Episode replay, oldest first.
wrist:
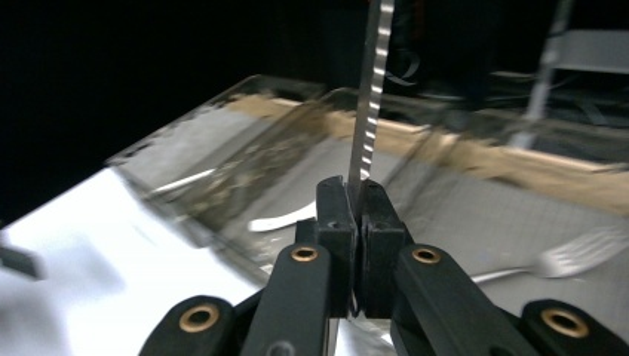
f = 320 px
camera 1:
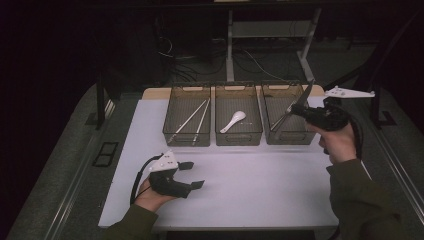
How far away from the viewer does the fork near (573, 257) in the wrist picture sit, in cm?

27.0 cm

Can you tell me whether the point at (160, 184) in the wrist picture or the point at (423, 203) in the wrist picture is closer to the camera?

The point at (423, 203) in the wrist picture

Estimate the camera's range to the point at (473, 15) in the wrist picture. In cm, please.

120.8 cm

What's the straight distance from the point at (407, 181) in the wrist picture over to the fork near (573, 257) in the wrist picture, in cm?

14.9 cm

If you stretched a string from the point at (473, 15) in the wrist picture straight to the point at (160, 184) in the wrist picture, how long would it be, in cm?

127.5 cm

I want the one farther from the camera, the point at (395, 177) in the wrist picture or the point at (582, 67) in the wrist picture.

The point at (582, 67) in the wrist picture

